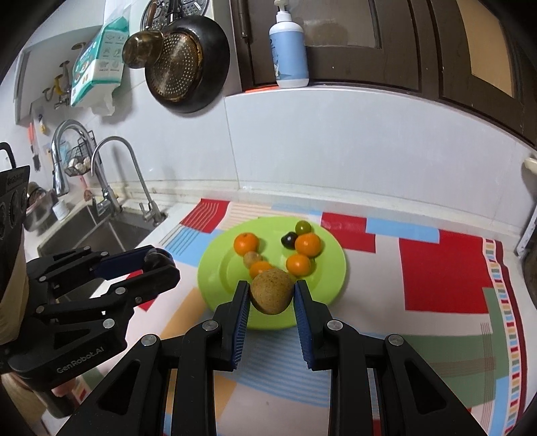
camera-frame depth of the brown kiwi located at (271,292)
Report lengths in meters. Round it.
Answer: 0.11 m
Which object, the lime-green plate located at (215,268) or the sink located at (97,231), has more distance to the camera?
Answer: the sink
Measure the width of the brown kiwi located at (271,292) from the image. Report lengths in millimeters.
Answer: 25 mm
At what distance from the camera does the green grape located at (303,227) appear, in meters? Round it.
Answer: 0.33 m
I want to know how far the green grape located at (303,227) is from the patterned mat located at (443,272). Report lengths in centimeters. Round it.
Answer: 26 cm
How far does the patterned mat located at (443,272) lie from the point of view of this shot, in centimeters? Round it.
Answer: 25 cm
